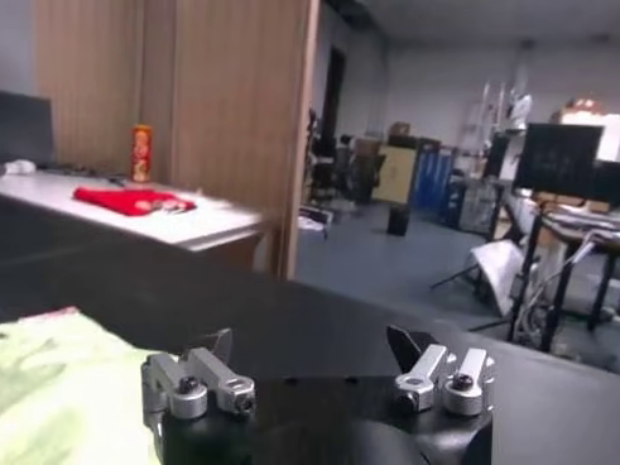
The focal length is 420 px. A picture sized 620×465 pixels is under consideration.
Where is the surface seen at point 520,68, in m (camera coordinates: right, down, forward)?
(3.379, -2.621, 6.827)

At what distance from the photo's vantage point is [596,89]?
6.45 m

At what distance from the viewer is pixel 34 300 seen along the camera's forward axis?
1.621ft

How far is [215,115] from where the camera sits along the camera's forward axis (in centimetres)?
158.2

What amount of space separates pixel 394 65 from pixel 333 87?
112.5 cm

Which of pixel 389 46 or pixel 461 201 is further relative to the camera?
pixel 389 46

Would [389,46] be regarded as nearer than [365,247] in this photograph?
No

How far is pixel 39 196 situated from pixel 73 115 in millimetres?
1031

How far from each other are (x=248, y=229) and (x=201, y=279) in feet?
1.82

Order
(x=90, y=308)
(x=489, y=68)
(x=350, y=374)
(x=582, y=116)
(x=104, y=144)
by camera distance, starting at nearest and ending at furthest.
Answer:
(x=350, y=374) → (x=90, y=308) → (x=104, y=144) → (x=582, y=116) → (x=489, y=68)

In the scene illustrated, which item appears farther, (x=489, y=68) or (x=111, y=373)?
(x=489, y=68)

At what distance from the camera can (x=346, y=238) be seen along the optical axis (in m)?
4.75

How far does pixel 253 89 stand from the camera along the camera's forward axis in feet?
5.05

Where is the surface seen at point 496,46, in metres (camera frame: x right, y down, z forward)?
(3.028, -3.020, 6.894)

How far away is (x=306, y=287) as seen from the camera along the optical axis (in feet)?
2.19

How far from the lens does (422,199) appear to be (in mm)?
7500

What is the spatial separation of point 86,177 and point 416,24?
267.82 inches

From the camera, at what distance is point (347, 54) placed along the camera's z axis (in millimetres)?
7524

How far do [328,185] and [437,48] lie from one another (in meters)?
3.01

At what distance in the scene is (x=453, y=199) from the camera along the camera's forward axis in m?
6.64

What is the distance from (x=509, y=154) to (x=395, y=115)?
4991mm

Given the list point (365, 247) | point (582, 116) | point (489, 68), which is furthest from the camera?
point (489, 68)

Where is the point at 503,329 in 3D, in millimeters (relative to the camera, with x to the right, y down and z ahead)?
(1248, 626, 2727)
